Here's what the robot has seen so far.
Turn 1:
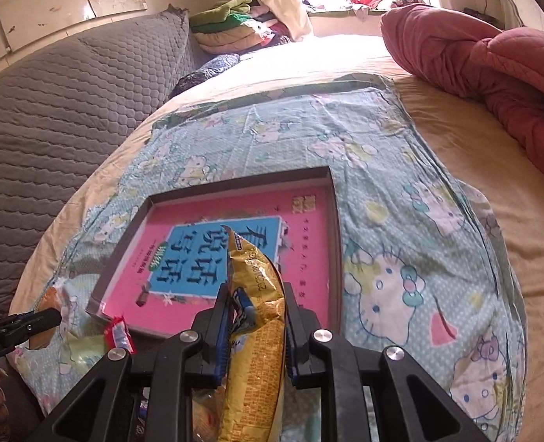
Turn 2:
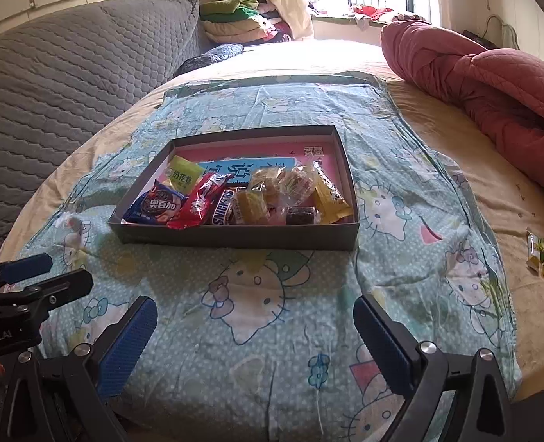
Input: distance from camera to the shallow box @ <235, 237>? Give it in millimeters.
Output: approx. 241 mm
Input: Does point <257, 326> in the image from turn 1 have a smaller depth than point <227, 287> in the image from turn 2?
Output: yes
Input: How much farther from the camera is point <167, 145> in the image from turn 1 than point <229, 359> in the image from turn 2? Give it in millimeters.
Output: 395 mm
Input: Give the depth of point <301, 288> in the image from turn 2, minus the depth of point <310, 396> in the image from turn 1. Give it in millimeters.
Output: 62 mm
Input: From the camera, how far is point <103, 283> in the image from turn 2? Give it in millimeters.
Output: approx. 229 mm
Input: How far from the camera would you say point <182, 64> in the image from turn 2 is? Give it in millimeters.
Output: approx. 1082 mm
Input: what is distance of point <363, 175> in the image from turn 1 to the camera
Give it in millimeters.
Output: approx. 313 mm
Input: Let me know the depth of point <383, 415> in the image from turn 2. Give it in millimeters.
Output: approx. 123 mm
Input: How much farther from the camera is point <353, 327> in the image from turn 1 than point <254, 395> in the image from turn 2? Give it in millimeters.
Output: 35 mm
